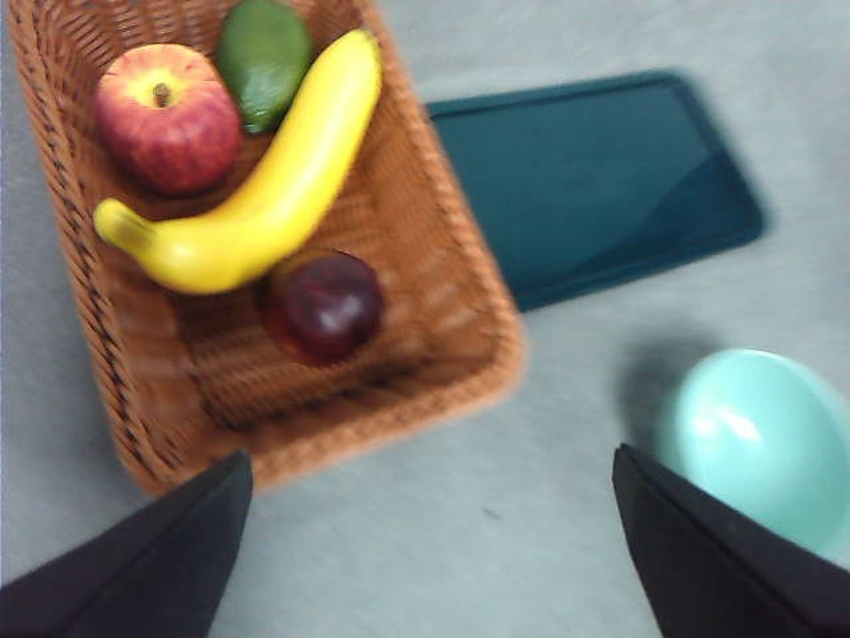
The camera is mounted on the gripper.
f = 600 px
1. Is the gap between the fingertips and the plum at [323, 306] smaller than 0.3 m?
Yes.
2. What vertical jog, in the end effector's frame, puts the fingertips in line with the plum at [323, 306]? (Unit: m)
The up/down move of the end effector in its own frame that lines it up with the plum at [323, 306] is 0.023 m down.
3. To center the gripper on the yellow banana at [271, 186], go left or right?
I'm going with left.
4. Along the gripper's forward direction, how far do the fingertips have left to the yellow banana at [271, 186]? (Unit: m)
Approx. 0.217 m.
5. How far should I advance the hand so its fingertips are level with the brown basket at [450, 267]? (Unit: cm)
Still 22.0 cm.
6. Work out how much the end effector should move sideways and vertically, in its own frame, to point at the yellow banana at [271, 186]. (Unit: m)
Move 0.087 m to the left and 0.025 m up.
